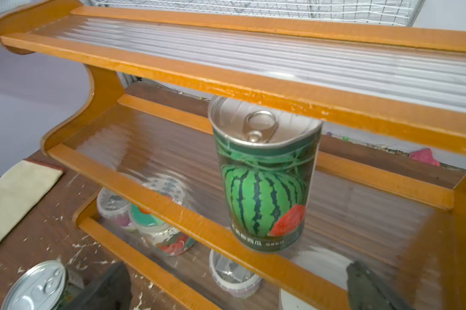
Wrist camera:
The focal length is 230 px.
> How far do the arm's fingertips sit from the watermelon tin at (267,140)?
Around 6.5 centimetres
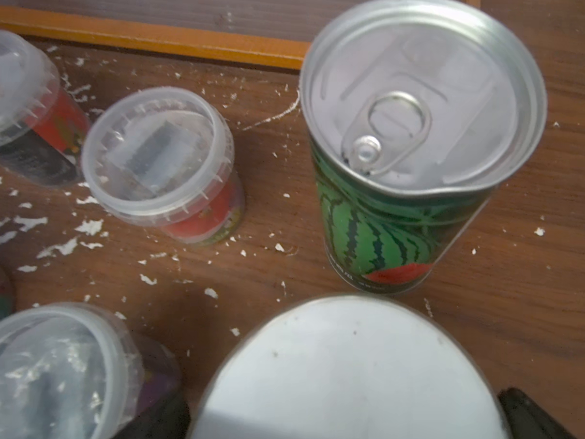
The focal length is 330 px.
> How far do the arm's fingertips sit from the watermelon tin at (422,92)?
Around 9.3 centimetres
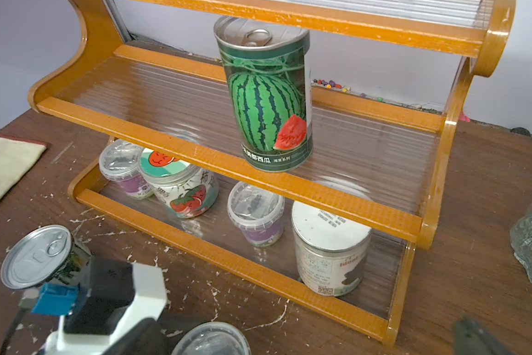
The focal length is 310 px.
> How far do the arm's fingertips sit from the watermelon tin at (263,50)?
Around 17.6 centimetres
